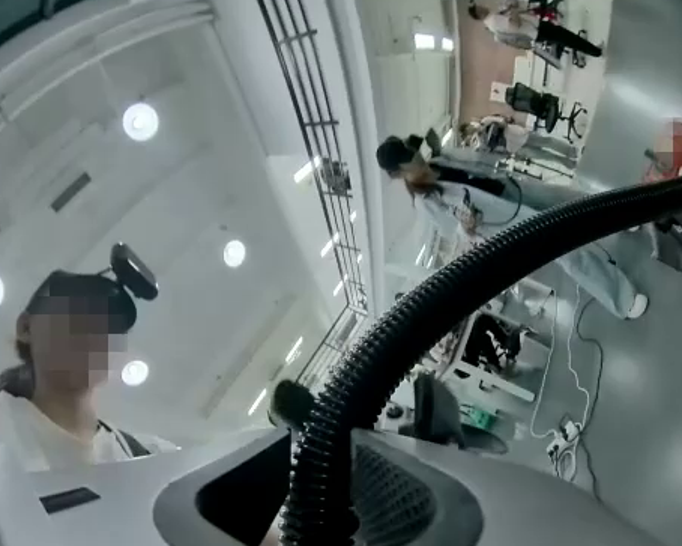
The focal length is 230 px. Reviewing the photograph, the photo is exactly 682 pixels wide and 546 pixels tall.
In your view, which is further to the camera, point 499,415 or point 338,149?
point 338,149

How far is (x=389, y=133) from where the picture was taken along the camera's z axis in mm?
3102

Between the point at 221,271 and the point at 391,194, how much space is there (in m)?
4.01

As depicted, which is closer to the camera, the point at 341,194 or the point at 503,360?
the point at 503,360

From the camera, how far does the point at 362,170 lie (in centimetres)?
327.3

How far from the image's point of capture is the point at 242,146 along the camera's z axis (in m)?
4.31

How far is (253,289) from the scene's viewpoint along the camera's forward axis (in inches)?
233.84

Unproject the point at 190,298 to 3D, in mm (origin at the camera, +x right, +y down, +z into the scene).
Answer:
(-3363, 459, 4467)

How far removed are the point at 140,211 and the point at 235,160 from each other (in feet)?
6.91

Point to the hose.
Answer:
(508, 254)

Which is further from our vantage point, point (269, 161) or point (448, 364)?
point (269, 161)

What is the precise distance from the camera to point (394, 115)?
3076mm

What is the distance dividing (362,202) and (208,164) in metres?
3.12

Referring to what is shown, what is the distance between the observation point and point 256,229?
538.9 cm

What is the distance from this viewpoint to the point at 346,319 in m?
6.91

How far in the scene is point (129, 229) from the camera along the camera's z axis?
317.1 centimetres

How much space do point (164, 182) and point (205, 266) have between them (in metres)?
1.95

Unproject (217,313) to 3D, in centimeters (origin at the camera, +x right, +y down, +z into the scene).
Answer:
(-310.7, 93.4, 517.3)
